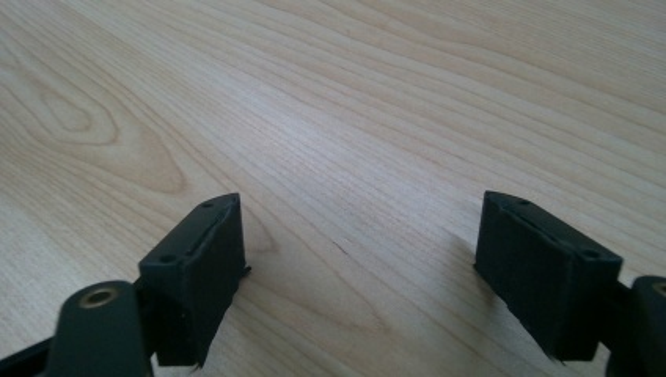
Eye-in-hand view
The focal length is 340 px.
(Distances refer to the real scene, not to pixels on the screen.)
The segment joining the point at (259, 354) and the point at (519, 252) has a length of seven centimetres.
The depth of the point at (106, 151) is thirteen centimetres.
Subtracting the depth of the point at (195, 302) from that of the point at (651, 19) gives ten centimetres.
